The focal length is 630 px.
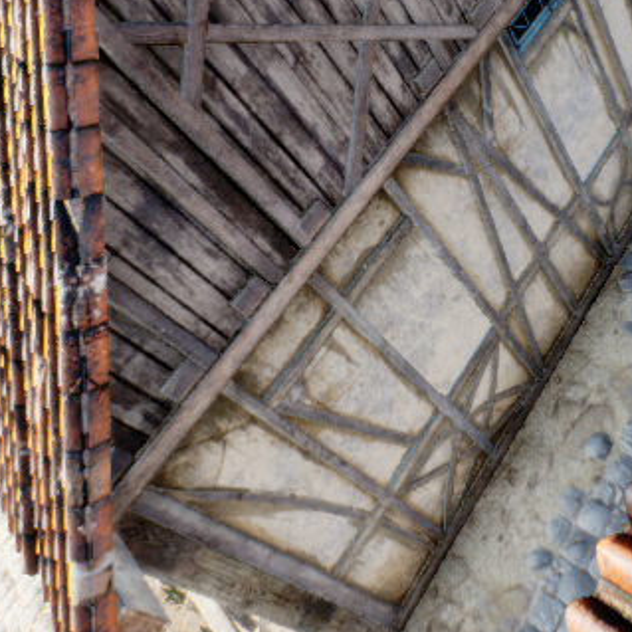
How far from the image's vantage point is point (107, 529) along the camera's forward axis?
262 cm

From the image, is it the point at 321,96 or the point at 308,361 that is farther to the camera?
the point at 308,361

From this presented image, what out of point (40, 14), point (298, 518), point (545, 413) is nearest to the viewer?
point (40, 14)

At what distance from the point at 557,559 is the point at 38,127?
4548 mm

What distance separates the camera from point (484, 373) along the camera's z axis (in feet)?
16.9

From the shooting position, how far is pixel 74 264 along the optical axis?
7.25 ft

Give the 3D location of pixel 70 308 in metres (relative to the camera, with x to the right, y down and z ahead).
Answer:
(-0.79, -0.05, 2.26)

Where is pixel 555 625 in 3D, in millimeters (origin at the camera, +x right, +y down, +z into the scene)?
(1730, 2150, 4700)

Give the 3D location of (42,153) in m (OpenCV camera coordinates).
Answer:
(-0.90, -0.57, 2.25)

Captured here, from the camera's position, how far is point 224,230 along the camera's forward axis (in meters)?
3.15

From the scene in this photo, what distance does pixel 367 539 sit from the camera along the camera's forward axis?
4.91m

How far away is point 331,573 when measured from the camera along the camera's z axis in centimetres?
479

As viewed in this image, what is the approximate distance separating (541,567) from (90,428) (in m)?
3.83

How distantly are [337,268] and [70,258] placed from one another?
78.9 inches

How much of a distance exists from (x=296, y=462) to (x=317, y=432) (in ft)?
0.71

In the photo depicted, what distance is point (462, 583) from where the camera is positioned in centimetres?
528

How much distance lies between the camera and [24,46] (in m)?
2.27

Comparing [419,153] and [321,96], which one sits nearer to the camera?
[321,96]

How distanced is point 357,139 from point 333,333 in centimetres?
129

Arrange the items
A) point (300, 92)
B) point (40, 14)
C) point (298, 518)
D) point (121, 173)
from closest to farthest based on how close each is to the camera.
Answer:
point (40, 14) < point (121, 173) < point (300, 92) < point (298, 518)

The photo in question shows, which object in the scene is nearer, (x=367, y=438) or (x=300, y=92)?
(x=300, y=92)

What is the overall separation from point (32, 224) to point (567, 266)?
14.4 ft

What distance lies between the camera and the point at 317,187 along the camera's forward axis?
3400mm
